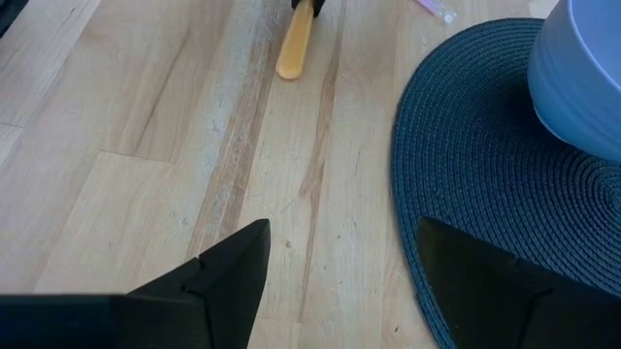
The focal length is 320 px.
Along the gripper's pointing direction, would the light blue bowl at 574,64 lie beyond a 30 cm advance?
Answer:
No.
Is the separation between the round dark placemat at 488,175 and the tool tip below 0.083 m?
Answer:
No.
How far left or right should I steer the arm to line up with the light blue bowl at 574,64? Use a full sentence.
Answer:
The arm's lateral step to align the jaws with the light blue bowl at 574,64 is 0.149 m right.
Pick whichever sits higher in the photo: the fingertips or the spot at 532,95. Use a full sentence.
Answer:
The spot at 532,95 is higher in the photo.
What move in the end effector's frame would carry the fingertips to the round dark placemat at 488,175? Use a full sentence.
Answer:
The hand-frame displacement from the fingertips to the round dark placemat at 488,175 is 0.119 m right, 0.025 m down and 0.120 m forward.
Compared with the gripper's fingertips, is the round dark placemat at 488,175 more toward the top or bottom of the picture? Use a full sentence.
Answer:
The round dark placemat at 488,175 is closer to the top edge than the gripper's fingertips.
